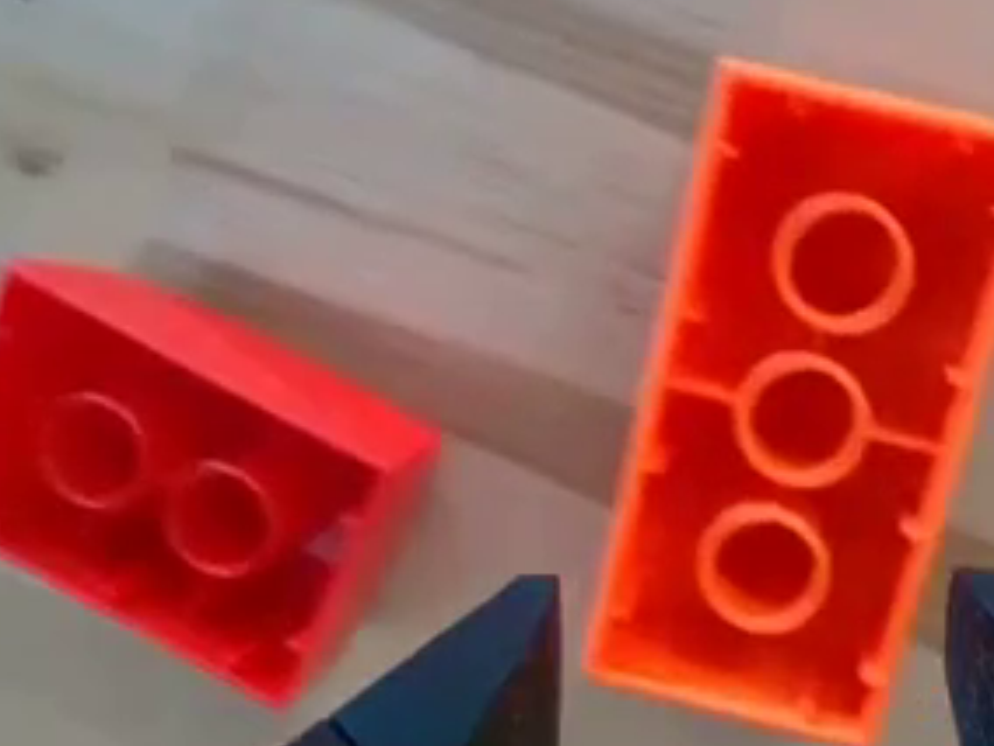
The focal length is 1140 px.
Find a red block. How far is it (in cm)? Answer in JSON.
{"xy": [176, 478], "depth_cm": 12.4}
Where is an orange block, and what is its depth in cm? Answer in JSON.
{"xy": [820, 446], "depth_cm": 11.4}
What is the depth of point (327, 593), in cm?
12.6
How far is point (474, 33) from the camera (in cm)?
12.9
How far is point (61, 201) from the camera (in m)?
0.139
